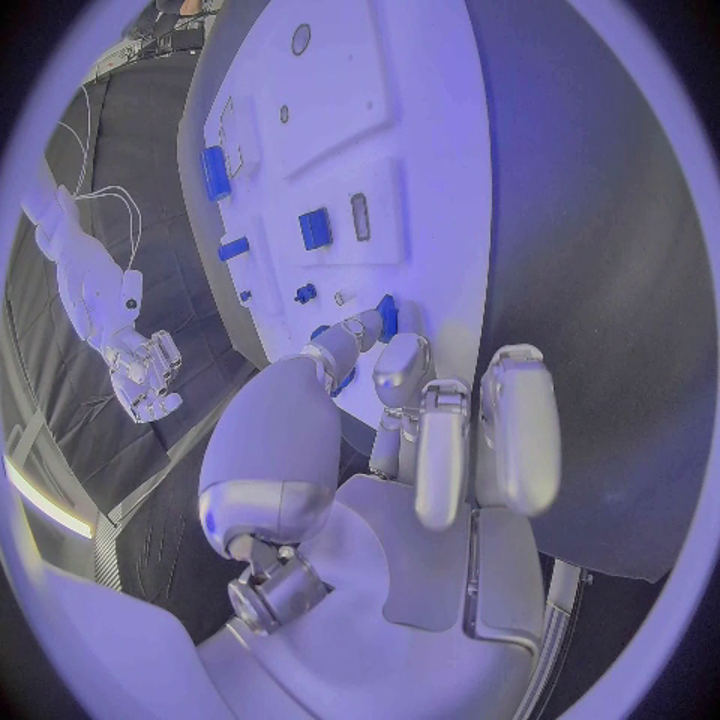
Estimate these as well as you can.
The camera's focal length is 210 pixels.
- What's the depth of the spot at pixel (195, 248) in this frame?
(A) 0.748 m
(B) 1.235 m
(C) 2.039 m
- A
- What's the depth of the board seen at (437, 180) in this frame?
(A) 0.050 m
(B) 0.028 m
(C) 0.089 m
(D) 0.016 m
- C
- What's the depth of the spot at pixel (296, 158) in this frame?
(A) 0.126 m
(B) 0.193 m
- A
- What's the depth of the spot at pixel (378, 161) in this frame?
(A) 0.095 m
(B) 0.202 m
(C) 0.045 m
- A
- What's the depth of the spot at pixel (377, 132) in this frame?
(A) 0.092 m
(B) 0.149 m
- A
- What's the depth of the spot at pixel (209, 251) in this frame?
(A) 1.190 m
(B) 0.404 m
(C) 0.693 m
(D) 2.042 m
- B
